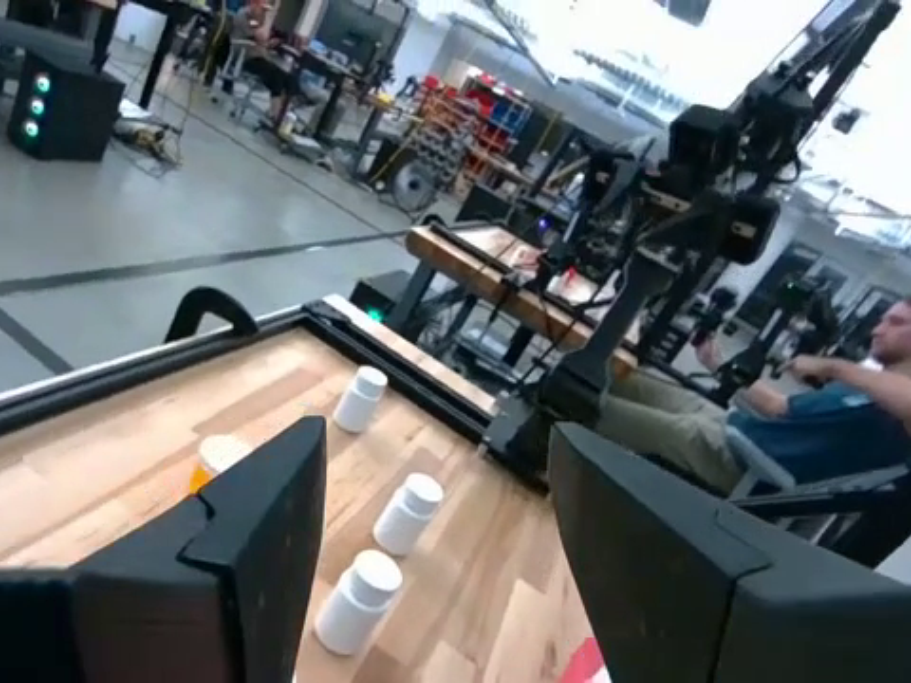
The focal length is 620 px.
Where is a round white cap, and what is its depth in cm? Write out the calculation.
Location: (376, 579)
Endpoints: (362, 603), (386, 556)
Span in pixels = √((386 - 362)² + (603 - 556)²) = 53 px
Actual span ≈ 3.7 cm
Depth = focal length × actual span / span in pixels = 620 × 3.7 / 53 = 43.3 cm
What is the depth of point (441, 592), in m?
0.553
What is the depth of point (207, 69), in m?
5.327
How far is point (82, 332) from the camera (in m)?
2.094
